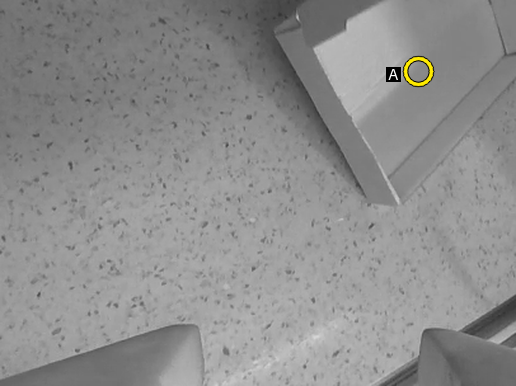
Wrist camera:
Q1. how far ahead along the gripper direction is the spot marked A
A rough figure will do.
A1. 12 in.

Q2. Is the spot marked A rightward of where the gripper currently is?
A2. Yes.

